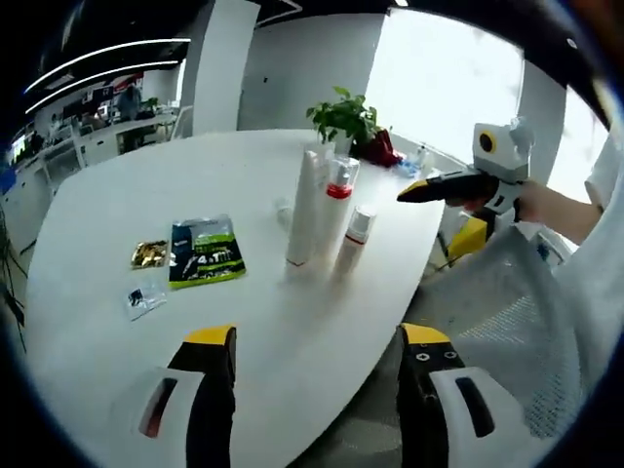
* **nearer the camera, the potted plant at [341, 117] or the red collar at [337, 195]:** the red collar
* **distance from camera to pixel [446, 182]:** 224 millimeters
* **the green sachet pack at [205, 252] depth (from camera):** 293 millimeters
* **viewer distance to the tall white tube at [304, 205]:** 222 millimeters
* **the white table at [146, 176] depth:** 459 millimeters
